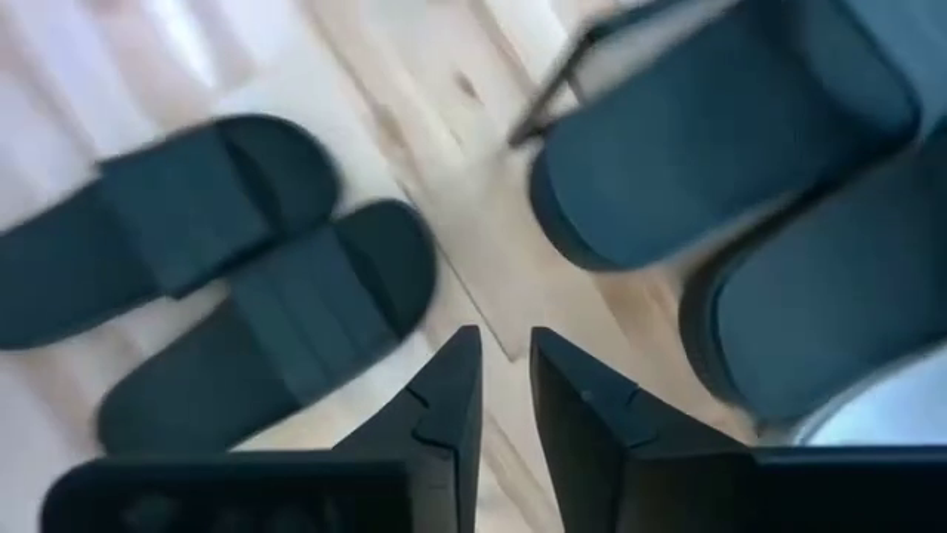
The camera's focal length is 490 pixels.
What's the range from the camera to the angled black slide seen at 215,193? -> 0.303m
Quick check: the matte black slide seen at 327,302 wider than 0.2m? (Y/N) -> N
Tell me how far into the scene the matte black slide seen at 327,302 sits, measured from the camera. -> 0.307m
How long is the matte black slide seen at 327,302 in actual size? -> 0.257m
